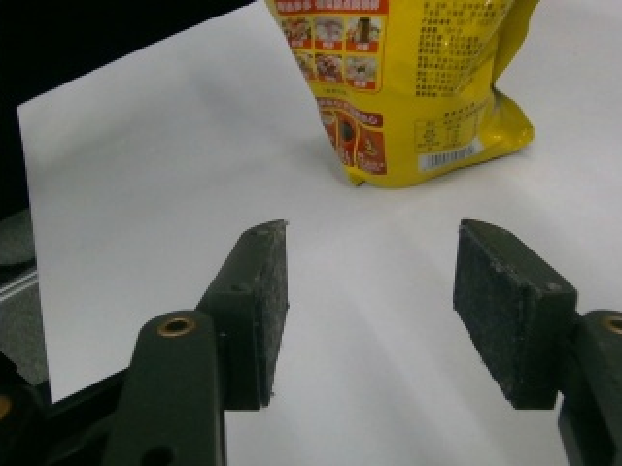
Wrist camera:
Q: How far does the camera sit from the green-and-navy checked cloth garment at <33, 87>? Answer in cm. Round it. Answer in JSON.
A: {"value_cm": null}
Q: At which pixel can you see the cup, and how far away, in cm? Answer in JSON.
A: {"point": null, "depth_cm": null}
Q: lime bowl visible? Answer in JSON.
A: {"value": false}
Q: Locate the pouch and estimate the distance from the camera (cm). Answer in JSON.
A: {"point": [409, 92], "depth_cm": 17}
